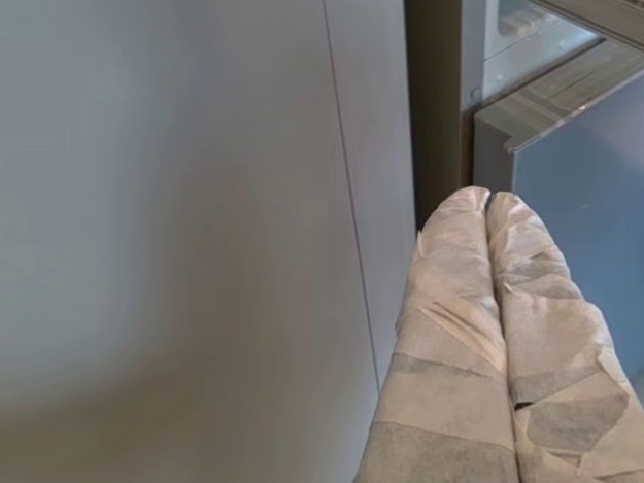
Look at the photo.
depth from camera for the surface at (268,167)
47.9 cm.
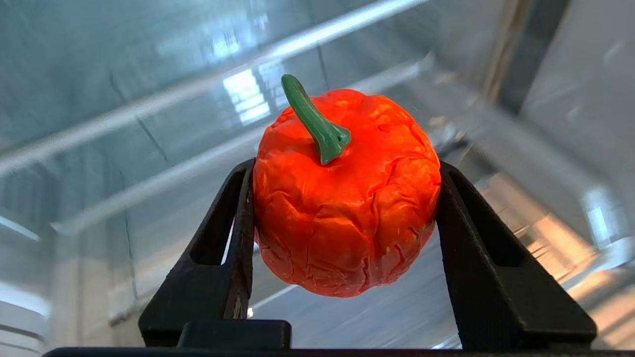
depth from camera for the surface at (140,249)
33.3 cm.
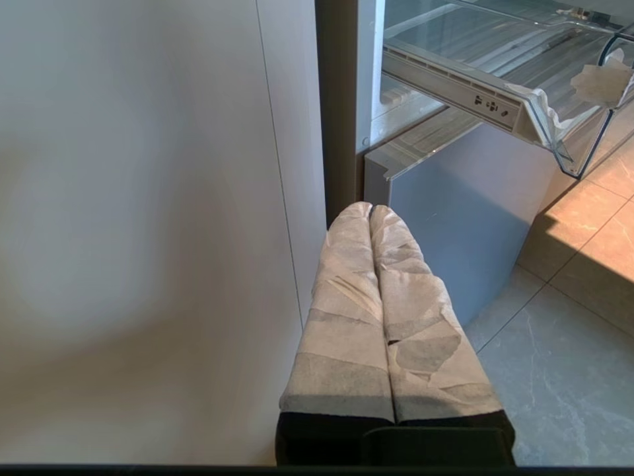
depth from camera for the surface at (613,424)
105.1 cm.
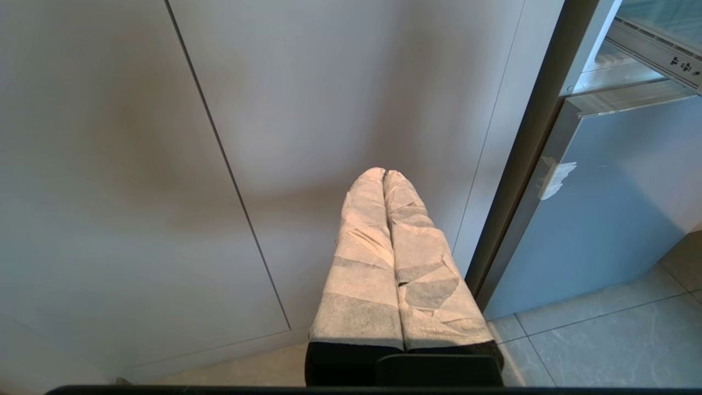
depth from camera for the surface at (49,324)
72.0 cm.
